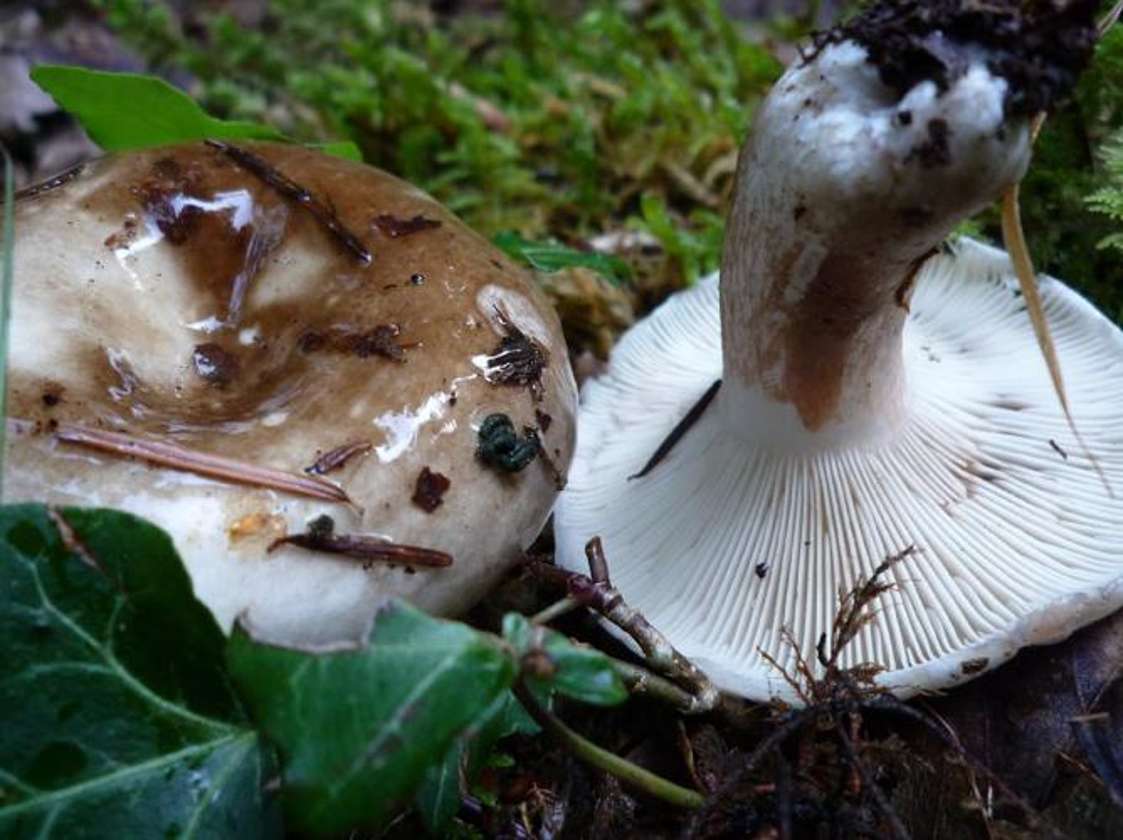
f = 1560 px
What's the actual width across the slimy mushroom cap located at <281, 380>? A rough figure will do.
8 cm.
Planning a pinch grasp: is the mushroom stem located at <851, 236> narrower than the 5.4 cm finger gap?
Yes.
the depth at the mushroom stem located at <851, 236>? A rough figure will do.
20 cm.
Tell me the distance from the viewpoint to the slimy mushroom cap located at <281, 380>. A rough figure will do.
22 cm.
